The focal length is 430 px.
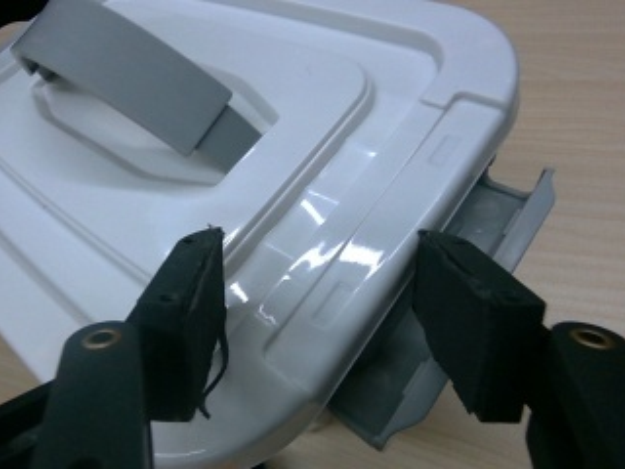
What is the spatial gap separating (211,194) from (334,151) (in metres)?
0.05

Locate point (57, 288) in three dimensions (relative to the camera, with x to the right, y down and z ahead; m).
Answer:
(-0.094, 0.020, 0.150)

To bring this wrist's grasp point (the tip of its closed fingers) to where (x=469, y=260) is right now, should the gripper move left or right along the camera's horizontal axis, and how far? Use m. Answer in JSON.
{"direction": "right", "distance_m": 0.031}

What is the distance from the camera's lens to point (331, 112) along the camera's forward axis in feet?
0.56

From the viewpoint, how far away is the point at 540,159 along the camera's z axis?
0.874 ft

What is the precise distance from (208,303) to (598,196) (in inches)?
9.64

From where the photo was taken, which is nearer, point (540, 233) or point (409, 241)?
point (409, 241)

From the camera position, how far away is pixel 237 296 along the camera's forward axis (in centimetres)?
12.1

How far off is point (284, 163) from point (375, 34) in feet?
0.27

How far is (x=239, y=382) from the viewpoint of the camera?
0.10 m

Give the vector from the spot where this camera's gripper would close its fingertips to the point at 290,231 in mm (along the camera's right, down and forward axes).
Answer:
(-9, -10, 25)

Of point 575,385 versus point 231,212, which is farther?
point 231,212

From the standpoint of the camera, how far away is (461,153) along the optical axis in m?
0.13

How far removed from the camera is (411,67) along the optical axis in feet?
0.59

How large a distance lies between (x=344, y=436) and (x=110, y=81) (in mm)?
185

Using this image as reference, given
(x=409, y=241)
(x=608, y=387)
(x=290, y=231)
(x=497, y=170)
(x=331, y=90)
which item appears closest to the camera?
(x=608, y=387)

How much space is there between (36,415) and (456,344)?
73 mm

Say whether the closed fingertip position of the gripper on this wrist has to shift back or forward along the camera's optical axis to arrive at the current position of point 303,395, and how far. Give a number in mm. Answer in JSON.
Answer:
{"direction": "back", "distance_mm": 18}

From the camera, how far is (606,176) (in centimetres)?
25.2

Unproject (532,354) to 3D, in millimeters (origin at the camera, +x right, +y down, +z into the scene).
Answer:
(37, 20, 73)

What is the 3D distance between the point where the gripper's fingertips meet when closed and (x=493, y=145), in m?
0.07

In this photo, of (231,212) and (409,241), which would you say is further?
(231,212)

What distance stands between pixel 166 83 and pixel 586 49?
297 millimetres

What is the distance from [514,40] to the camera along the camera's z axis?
328mm

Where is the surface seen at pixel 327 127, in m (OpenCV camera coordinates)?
(0.005, -0.041, 0.166)

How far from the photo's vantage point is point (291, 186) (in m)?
0.15

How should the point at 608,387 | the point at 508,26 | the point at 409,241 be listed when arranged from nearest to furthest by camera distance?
the point at 608,387 < the point at 409,241 < the point at 508,26
